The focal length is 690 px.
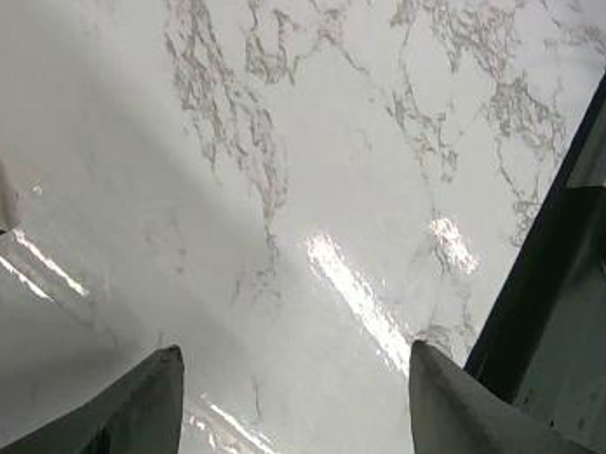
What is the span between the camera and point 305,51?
0.614 feet

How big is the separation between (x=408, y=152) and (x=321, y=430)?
3.59 inches

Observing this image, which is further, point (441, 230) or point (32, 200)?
point (441, 230)

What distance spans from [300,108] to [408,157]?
0.050 metres

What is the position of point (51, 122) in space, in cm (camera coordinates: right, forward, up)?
(-5.0, 13.8, 2.1)

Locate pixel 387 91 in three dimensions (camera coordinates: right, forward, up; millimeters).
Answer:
(26, 212, 41)

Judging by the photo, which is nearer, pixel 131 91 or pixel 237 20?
pixel 131 91

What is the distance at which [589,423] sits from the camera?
1.048 ft

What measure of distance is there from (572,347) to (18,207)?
252 mm

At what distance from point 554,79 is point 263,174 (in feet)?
0.550

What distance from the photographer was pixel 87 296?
14.4 centimetres

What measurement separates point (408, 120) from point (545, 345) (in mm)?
129

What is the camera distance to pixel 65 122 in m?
0.140

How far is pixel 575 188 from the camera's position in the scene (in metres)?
0.331

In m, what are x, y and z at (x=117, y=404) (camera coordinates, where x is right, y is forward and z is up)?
(-0.029, 0.105, -0.028)

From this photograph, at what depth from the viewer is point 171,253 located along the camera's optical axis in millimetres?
158

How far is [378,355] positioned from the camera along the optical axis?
0.699 ft

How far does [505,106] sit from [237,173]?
13.4 centimetres

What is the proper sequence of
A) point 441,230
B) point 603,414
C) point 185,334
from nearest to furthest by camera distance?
point 185,334 < point 441,230 < point 603,414

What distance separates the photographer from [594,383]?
321mm

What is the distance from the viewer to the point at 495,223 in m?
0.260

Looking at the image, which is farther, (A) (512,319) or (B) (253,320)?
(A) (512,319)

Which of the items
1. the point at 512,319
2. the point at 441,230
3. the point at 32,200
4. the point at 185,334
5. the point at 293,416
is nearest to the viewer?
the point at 32,200
